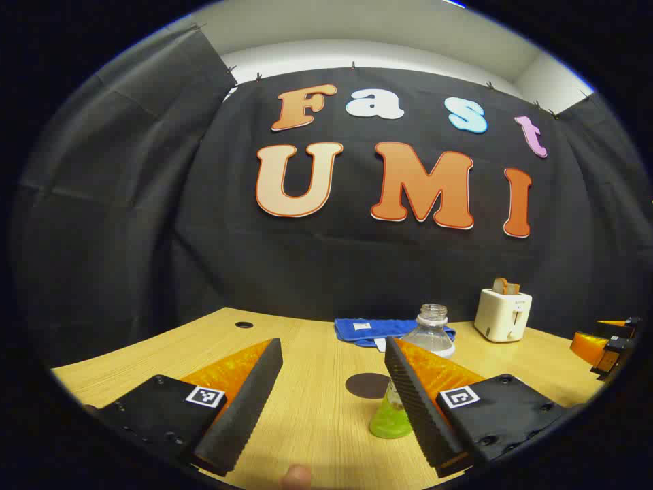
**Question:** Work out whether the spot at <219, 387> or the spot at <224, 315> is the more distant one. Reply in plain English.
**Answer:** As for the spot at <219, 387> and the spot at <224, 315>, the farther away is the spot at <224, 315>.

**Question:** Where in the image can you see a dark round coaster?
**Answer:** <368, 385>

